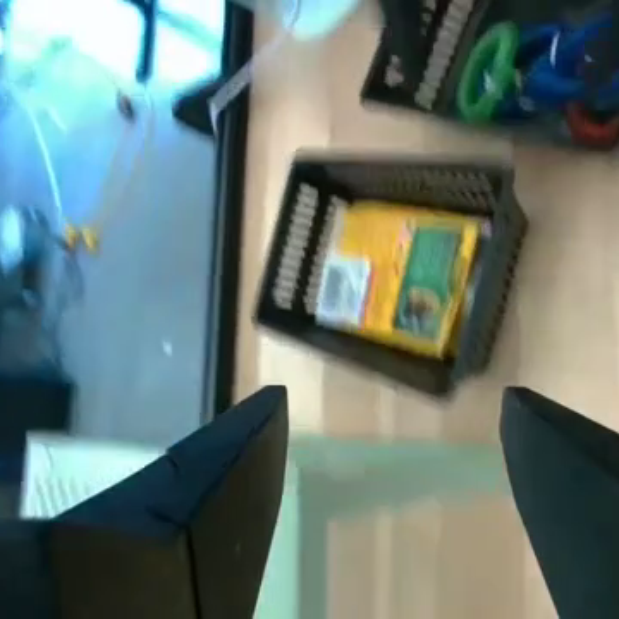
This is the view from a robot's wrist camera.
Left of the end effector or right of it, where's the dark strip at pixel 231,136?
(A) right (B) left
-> (B)
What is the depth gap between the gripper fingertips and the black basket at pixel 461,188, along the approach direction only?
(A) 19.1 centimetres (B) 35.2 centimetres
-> (A)
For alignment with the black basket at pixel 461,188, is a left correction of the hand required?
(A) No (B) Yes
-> (A)
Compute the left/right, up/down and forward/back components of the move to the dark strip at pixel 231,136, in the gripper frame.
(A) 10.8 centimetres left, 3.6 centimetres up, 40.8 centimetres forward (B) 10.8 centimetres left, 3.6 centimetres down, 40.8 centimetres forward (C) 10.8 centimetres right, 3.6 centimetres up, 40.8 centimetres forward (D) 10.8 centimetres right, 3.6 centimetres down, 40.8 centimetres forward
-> (A)
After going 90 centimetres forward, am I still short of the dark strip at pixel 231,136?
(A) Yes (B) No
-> (B)
